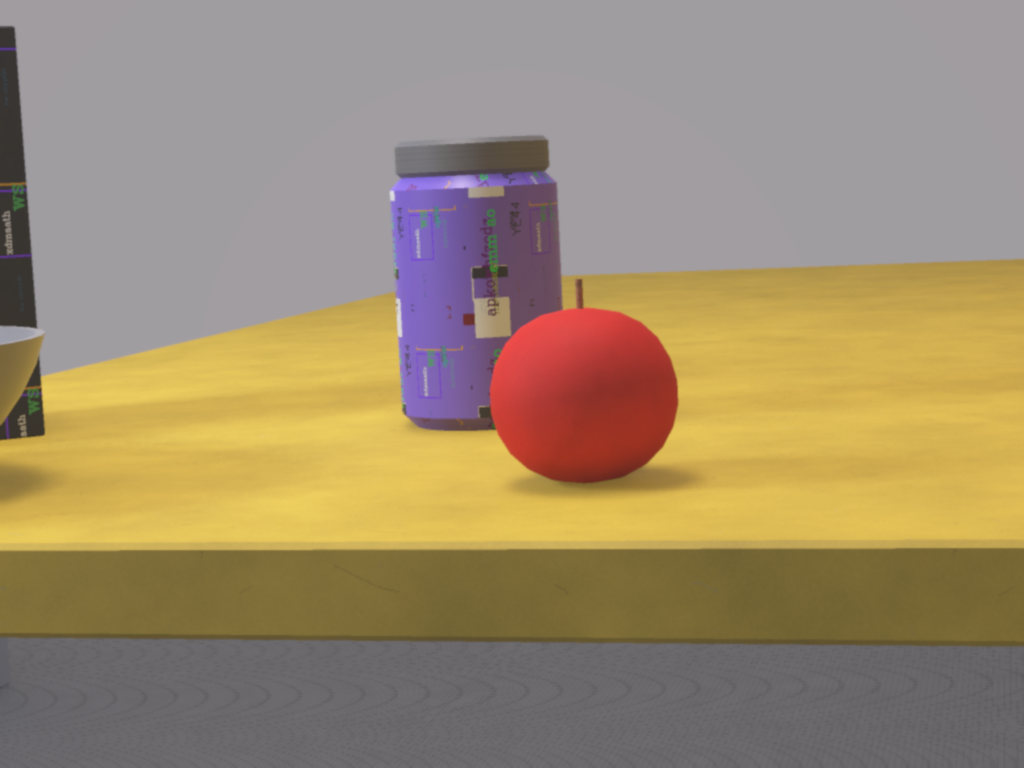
the spot at column 444, row 187 to the jar at pixel column 469, row 267 straight line	0.034 meters
the spot at column 463, row 629 to the spot at column 900, row 726 straight line	2.867 meters
the spot at column 825, row 307 to the spot at column 303, row 619 straight line	0.867 meters
the spot at column 409, row 407 to the spot at column 460, row 703 straight line	2.825 meters
the spot at column 444, row 187 z-depth	0.824 meters
